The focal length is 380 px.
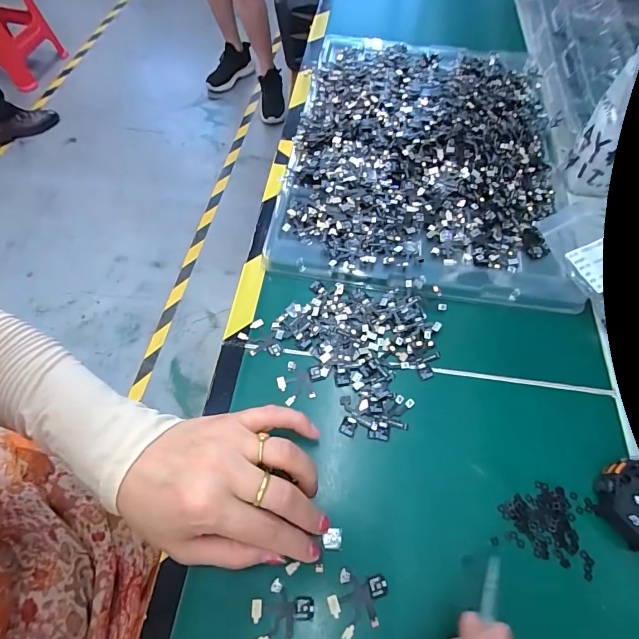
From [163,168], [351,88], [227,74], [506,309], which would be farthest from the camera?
[227,74]

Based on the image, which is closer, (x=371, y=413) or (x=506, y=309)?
(x=371, y=413)

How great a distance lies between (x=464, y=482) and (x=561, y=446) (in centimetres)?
7.4

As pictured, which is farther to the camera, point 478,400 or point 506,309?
point 506,309

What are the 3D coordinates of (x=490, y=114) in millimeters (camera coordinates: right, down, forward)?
(182, -217, 400)

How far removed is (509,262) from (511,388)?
0.374ft

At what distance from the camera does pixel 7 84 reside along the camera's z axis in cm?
175.5

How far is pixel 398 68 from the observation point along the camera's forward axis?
0.460 metres

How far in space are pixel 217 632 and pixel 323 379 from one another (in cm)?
16.2

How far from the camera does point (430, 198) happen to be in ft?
1.173

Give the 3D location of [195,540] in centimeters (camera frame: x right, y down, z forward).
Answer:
(-6.9, 12.3, 21.0)

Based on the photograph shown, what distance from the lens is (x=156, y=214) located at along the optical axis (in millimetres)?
1448

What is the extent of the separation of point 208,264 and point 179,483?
1.179 meters

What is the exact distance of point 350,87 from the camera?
17.21 inches

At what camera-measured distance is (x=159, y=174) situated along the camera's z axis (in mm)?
1631

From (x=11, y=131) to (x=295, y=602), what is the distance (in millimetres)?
2053

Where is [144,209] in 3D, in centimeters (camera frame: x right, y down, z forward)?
(-67.5, -42.5, 145.7)

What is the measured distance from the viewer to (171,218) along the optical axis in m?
1.445

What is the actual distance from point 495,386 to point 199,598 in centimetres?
24.1

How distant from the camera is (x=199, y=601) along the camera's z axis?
220 millimetres

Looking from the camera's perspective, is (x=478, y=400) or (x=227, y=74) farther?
(x=227, y=74)

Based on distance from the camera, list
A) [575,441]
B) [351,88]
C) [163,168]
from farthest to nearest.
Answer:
1. [163,168]
2. [351,88]
3. [575,441]

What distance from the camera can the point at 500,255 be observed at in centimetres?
33.2
